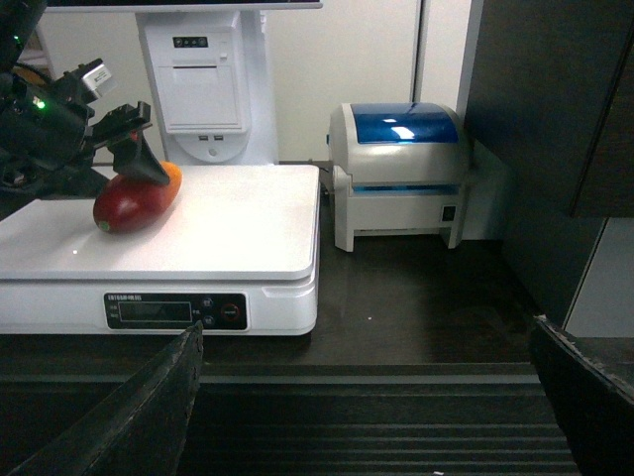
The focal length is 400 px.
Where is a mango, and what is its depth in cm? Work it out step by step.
Location: (138, 200)
Opposite edges: (93, 213), (180, 187)
Size in the image = sqrt((180 - 93)**2 + (213 - 187)**2) = 91 px
Real size ~ 8.7 cm
Depth = focal length * real size / size in the image = 400 * 8.7 / 91 = 38.2 cm
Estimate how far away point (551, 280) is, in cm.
41.5
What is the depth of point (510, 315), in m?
0.435
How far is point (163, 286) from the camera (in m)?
0.362
